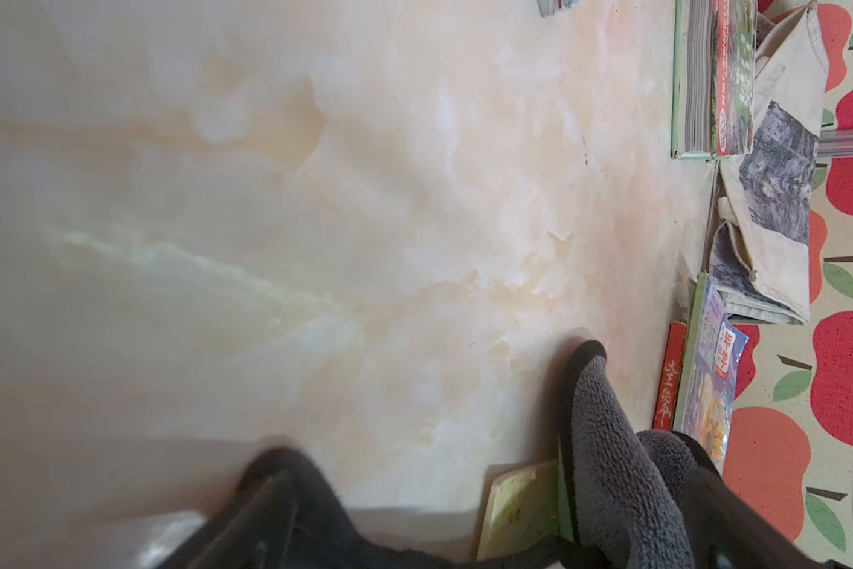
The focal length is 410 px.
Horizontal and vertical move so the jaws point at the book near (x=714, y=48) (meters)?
right: 0.180m, up: 0.081m
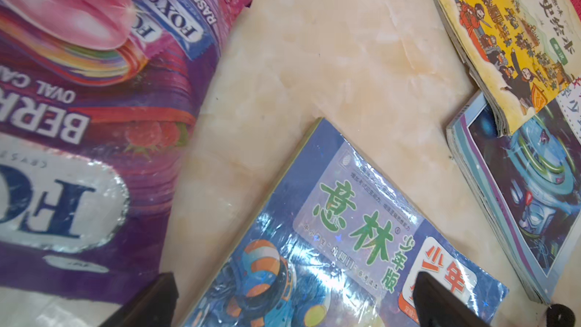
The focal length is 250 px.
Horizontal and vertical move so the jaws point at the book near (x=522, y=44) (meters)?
right: 0.236m, up: 0.059m
